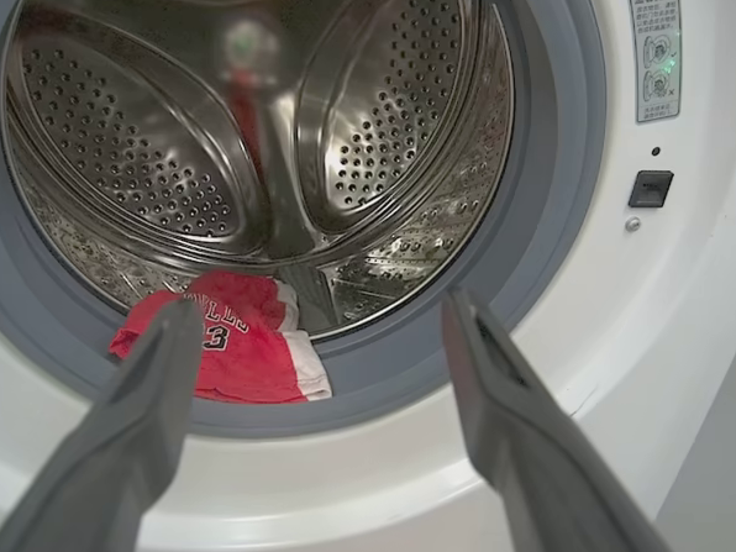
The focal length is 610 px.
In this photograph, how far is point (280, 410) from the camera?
37.9 centimetres

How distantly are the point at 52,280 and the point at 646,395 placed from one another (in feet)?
1.240

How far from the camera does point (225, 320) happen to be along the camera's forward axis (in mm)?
436

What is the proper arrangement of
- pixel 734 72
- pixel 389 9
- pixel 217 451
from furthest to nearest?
pixel 389 9, pixel 217 451, pixel 734 72

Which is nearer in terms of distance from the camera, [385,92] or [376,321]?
[376,321]

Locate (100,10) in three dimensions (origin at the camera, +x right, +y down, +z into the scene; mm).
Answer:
(-251, -248, 529)

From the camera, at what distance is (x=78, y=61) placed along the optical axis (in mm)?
555

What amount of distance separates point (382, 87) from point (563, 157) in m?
0.345

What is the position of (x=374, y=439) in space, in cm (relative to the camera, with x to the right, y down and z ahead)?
(0.4, 10.5, 40.8)

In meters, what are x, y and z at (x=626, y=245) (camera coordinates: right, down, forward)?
(0.153, -0.019, 0.367)

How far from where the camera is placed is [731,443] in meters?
0.848

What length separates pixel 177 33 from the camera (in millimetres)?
544

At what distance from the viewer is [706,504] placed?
0.758 m

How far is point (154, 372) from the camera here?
85 mm

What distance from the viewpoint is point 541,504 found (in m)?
0.072

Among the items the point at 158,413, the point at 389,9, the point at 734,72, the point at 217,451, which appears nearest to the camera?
the point at 158,413

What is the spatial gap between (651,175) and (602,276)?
67 mm

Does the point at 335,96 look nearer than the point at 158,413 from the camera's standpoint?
No

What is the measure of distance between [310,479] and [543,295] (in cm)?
19.1

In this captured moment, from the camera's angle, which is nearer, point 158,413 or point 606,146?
point 158,413

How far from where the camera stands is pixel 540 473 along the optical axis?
2.92 inches

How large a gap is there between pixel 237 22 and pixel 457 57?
23.1 cm

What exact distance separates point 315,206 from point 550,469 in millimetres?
624
